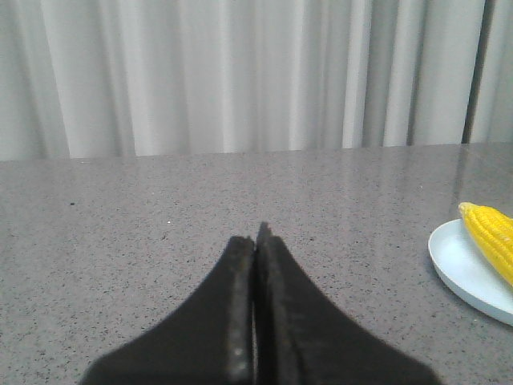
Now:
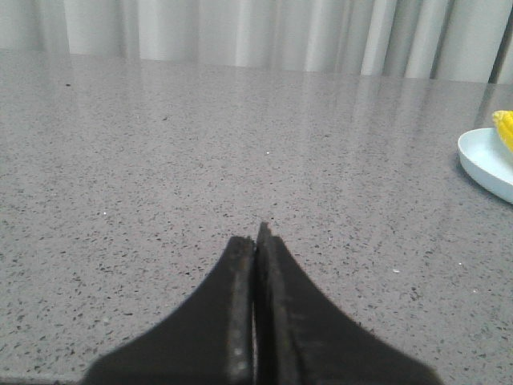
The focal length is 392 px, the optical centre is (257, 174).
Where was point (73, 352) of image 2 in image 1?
out of view
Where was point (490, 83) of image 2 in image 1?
[464, 143]
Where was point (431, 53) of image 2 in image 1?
[404, 121]
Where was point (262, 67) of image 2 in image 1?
[249, 150]
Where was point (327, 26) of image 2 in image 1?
[305, 108]
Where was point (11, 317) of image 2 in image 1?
out of view
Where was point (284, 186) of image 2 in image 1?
hidden
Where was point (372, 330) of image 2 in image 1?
out of view
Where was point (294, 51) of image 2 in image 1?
[277, 133]
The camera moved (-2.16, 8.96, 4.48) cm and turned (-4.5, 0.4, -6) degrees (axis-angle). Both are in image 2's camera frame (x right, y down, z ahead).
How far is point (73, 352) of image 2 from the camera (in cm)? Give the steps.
In image 1: out of view, so can't triangulate
Depth ≈ 17.3 cm
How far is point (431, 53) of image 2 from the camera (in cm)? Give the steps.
In image 1: (404, 121)
Lens distortion: small
Corrected for the turn = (404, 121) rotated by (4.5, -0.4, 6) degrees = (409, 105)
Parallax in y = 105 − 53 = 52 px
Pixels from centre = 105 − 174 = -69 px
Depth = (focal length × move down − pixels from centre × move ahead) / parallax = (392 × 8.96 − (-69) × 4.48) / 52 = (3512.32 − (-309.12)) / 52 = 3821.44 / 52 = 73.5 cm
